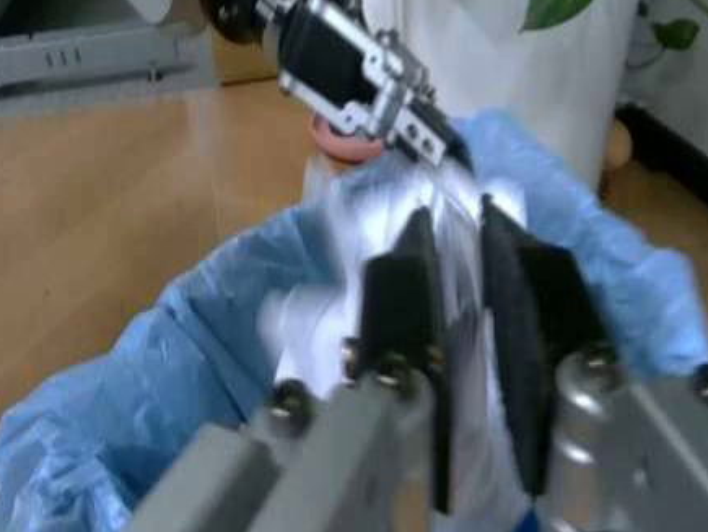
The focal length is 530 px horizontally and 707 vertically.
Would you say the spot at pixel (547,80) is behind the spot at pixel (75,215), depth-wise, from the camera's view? no
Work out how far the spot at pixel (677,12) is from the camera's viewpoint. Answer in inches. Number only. 35.8
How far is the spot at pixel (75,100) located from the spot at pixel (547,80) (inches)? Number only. 42.6
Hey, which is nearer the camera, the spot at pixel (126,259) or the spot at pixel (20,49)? spot at pixel (126,259)
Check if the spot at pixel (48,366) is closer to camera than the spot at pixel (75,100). yes
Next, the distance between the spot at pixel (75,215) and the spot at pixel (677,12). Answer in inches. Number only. 44.0
